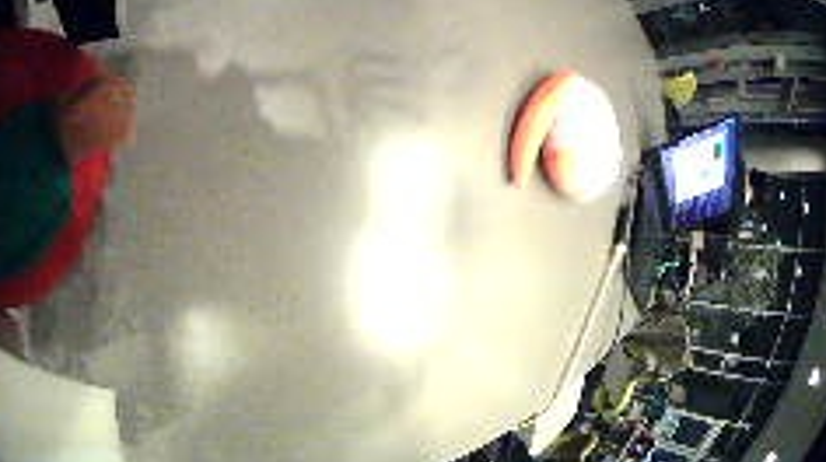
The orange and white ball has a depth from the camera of 16.8 cm.
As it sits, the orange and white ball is 4.3 cm tall.
